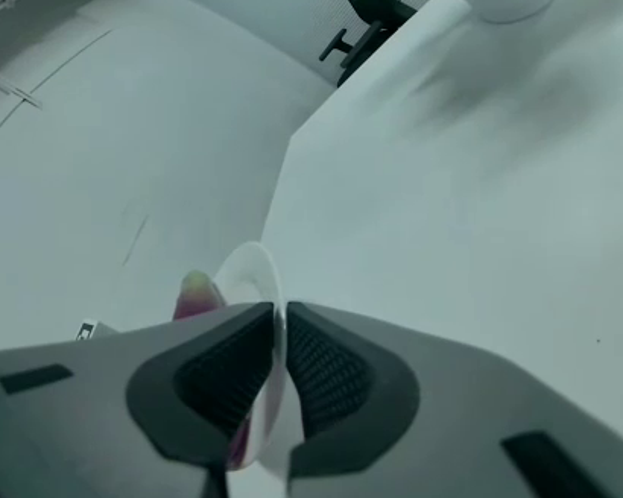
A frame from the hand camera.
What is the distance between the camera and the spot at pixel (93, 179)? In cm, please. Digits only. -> 83.1
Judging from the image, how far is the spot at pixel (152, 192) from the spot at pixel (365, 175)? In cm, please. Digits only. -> 121.3
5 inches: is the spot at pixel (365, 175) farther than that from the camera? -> yes
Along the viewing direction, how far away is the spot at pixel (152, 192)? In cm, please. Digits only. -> 101.1
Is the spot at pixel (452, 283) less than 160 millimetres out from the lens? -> yes
